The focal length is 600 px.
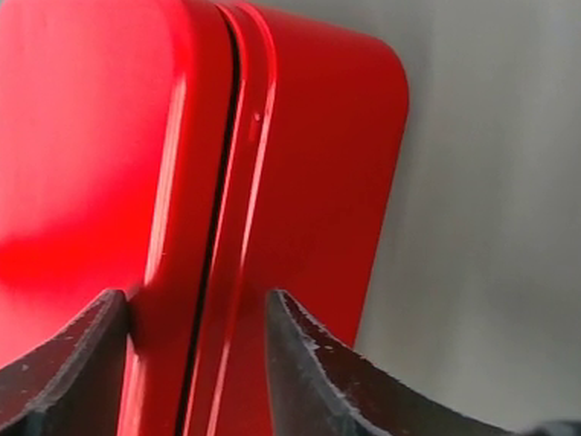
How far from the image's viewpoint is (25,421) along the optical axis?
66 millimetres

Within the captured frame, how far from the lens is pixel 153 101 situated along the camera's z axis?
13.4 cm

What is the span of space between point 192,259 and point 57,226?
0.065m

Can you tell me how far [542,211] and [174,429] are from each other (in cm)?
10.3

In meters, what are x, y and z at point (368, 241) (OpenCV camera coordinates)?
(0.022, 0.007, 0.175)

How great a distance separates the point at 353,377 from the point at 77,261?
10.1cm

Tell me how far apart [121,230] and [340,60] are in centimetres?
6.8

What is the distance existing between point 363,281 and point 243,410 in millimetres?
52

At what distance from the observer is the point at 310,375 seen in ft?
0.308

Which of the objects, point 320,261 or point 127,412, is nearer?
point 127,412

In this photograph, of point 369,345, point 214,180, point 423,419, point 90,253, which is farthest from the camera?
point 369,345

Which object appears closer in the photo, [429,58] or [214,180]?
[214,180]

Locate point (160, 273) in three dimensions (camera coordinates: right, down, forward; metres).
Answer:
(-0.029, 0.013, 0.132)

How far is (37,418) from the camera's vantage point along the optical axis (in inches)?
2.69

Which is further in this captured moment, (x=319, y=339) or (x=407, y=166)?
(x=407, y=166)

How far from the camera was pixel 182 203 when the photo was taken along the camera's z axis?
0.131m

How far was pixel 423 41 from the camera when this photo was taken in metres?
0.171

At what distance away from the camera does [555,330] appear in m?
0.147

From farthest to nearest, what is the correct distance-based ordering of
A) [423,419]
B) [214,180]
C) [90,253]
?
[90,253], [214,180], [423,419]

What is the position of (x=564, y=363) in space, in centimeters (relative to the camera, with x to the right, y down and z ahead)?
(6.3, 3.4, 14.5)

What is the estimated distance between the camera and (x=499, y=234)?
0.156 m

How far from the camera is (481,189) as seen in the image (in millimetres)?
160

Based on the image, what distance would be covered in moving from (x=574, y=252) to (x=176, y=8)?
0.105 meters
